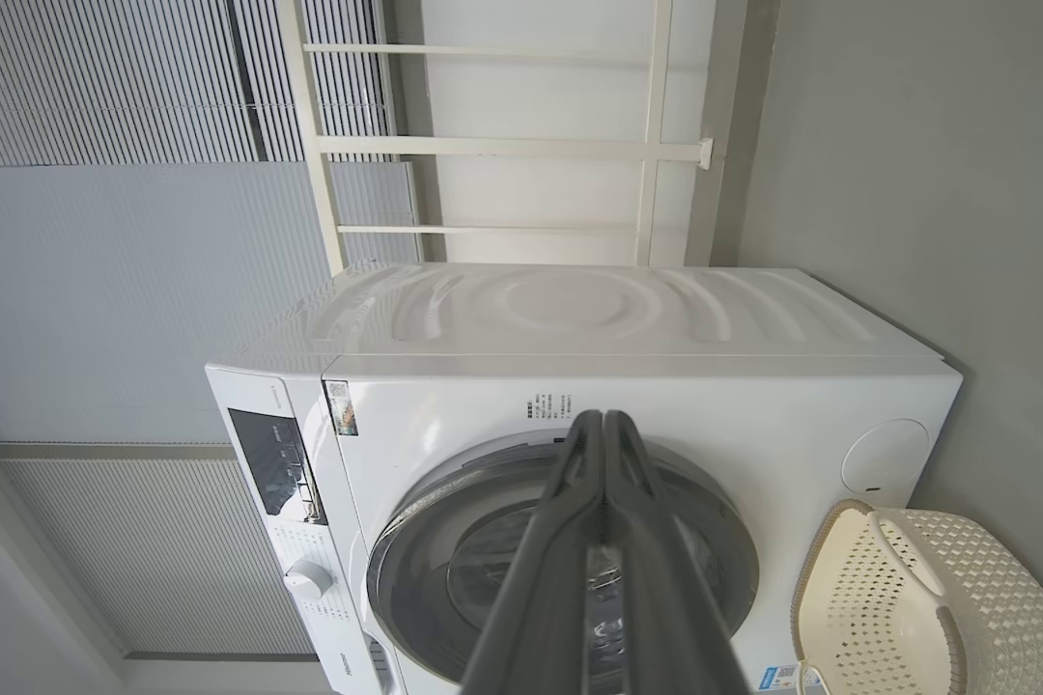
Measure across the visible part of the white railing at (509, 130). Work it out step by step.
True size ≈ 80.3 cm
Edge pixels: (302, 137), (660, 126)
Apparent size = √((660 - 302)² + (137 - 126)²) = 358 px
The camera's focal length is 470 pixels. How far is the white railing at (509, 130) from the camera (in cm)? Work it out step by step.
Distance from the camera = focal length · true size / apparent size = 470 · 80.3 / 358 = 105.4 cm
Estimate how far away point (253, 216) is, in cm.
126.6
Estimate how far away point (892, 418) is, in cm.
49.8
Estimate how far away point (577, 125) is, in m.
1.121
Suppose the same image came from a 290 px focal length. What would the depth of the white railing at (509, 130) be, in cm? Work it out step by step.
Distance from the camera = focal length · true size / apparent size = 290 · 80.3 / 358 = 65.0 cm
